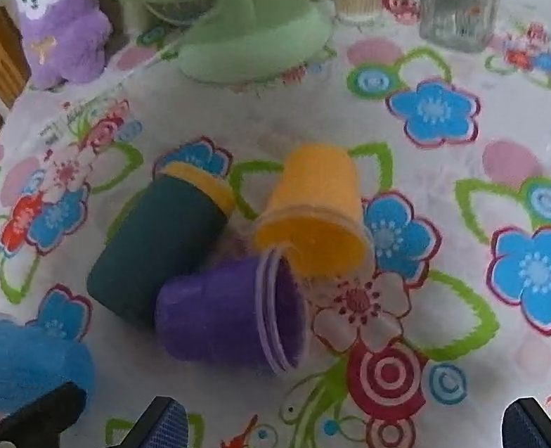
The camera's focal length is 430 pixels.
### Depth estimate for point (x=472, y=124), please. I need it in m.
0.345

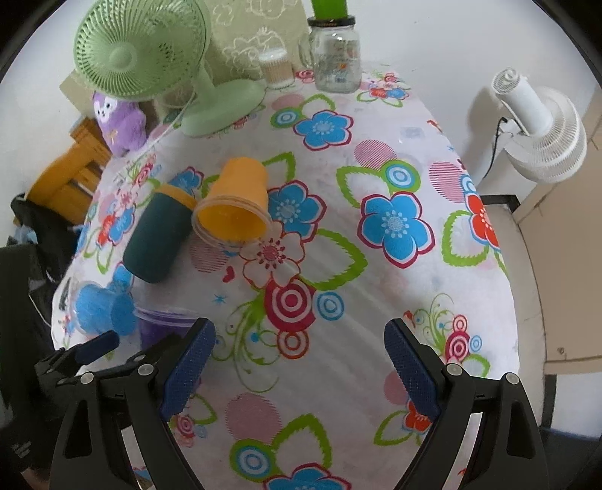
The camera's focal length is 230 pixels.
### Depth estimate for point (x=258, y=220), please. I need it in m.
0.222

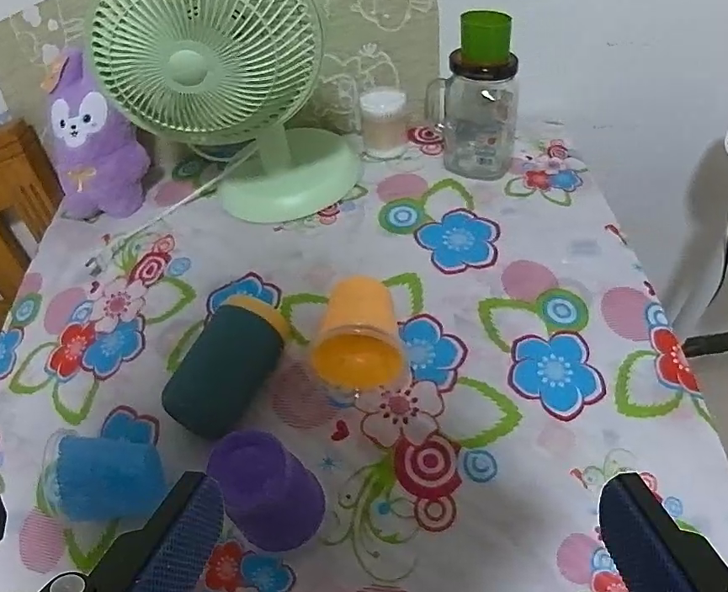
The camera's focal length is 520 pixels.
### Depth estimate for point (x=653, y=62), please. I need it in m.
0.594

